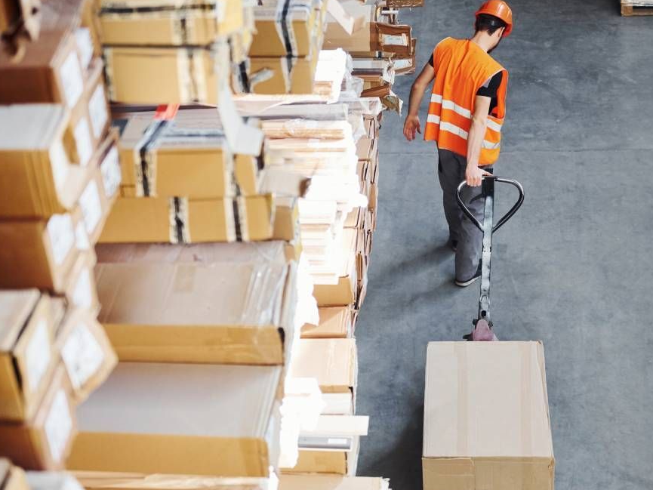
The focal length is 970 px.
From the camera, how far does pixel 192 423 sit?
220cm

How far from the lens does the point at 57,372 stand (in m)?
1.70

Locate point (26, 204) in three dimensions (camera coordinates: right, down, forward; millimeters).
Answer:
(-512, -68, 1664)

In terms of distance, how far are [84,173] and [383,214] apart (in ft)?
19.1

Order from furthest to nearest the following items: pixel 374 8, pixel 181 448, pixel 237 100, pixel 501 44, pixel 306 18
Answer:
pixel 501 44
pixel 374 8
pixel 237 100
pixel 306 18
pixel 181 448

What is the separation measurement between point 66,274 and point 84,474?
0.69 meters

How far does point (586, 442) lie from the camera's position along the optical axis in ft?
17.6

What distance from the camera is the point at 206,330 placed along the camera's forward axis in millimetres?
2277

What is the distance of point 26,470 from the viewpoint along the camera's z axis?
1674 mm

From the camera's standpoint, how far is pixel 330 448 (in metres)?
4.10

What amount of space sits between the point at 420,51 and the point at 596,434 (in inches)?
228

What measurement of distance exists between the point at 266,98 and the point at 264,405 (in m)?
2.27

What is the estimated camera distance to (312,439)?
4.18m

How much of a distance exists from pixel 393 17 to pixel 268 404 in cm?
690

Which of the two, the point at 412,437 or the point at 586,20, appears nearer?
the point at 412,437

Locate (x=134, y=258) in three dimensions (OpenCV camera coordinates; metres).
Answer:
(-0.48, 0.03, 2.45)

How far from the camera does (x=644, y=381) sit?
5736 millimetres

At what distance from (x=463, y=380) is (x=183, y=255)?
2765 millimetres

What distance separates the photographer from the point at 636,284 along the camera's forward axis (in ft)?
21.5

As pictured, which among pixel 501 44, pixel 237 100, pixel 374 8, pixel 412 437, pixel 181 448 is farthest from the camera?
pixel 501 44

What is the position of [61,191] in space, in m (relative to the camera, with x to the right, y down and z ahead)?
(-0.46, -0.09, 1.69)

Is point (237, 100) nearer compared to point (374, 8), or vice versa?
point (237, 100)

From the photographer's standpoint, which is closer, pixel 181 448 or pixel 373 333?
pixel 181 448
